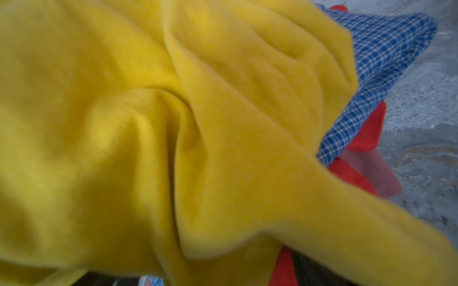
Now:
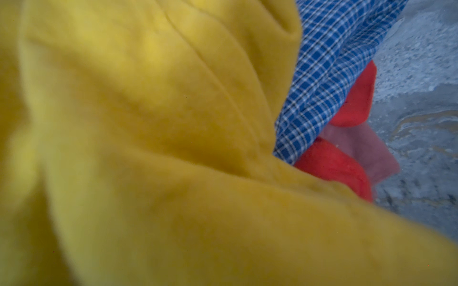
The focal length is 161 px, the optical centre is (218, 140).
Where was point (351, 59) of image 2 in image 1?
[366, 99]
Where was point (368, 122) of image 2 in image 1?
[377, 148]
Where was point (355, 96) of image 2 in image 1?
[368, 127]
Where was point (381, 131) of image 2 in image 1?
[388, 158]
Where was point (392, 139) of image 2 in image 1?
[396, 165]
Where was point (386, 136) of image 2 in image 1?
[392, 162]
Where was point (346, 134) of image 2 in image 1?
[357, 156]
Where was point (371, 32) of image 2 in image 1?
[385, 76]
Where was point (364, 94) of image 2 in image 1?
[375, 125]
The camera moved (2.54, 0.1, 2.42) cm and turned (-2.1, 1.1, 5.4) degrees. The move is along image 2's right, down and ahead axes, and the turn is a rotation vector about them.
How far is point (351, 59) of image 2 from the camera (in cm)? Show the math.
In image 1: (366, 99)
Lens distortion: small, but non-square pixels can throw off triangulation
Depth by eye ≈ 9.4 cm
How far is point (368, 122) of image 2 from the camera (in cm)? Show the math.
In image 1: (377, 148)
Lens distortion: small
Corrected for the turn = (377, 148) rotated by (2.1, -1.1, -5.4) degrees = (371, 127)
Shift in y = 127 − 122 = 5 px, too small to triangulate
Depth by eye ≈ 12.1 cm
